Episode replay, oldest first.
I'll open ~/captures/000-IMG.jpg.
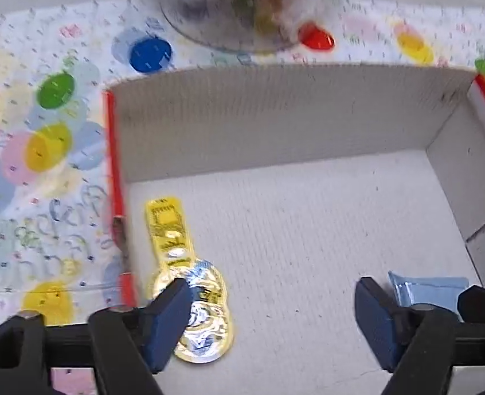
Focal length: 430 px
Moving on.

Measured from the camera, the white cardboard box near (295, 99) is 11.5 inches away.
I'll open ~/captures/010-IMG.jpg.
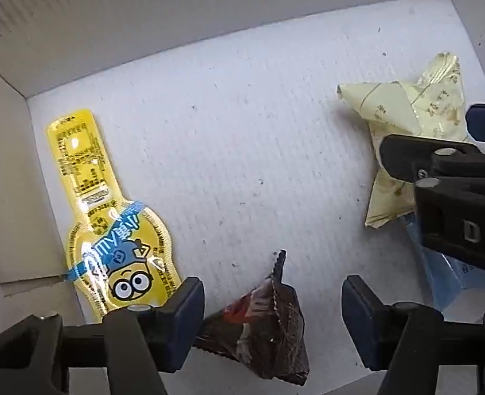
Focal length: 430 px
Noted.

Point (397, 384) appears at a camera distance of 2.6 inches.
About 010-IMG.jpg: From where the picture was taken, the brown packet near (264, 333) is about 6.6 inches away.
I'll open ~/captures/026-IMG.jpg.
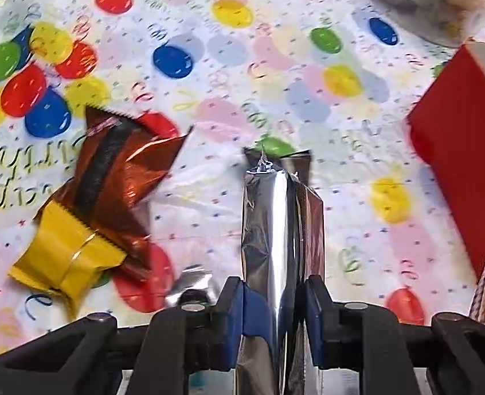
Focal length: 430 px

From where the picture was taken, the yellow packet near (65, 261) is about 9.2 inches away.
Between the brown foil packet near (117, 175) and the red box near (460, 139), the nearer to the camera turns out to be the brown foil packet.
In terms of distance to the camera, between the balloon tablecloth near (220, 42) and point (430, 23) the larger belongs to point (430, 23).
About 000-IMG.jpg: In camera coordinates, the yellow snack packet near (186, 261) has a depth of 11.5 inches.
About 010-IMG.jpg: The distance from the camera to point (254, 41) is 8.9 inches.
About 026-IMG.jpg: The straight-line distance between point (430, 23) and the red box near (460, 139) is 9.9 inches.
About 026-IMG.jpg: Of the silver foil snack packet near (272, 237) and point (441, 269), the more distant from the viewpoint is point (441, 269).
